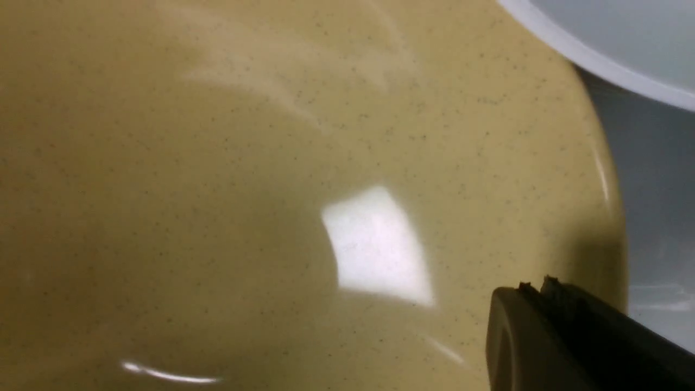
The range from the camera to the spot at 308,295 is 8 inches.
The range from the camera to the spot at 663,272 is 10 inches.
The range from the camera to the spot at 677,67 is 5 inches.
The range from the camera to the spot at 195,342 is 8 inches.
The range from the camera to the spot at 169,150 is 8 inches.
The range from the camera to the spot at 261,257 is 8 inches.
